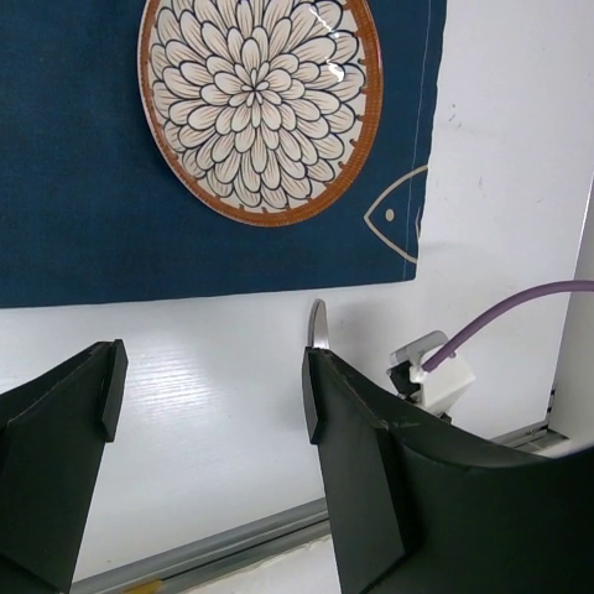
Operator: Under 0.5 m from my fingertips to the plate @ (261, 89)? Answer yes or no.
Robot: Yes
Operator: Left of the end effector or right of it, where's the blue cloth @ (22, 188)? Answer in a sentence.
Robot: Compared with the jaws, the blue cloth @ (22, 188) is off to the left.
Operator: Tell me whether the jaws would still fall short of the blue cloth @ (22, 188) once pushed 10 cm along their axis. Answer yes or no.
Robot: Yes
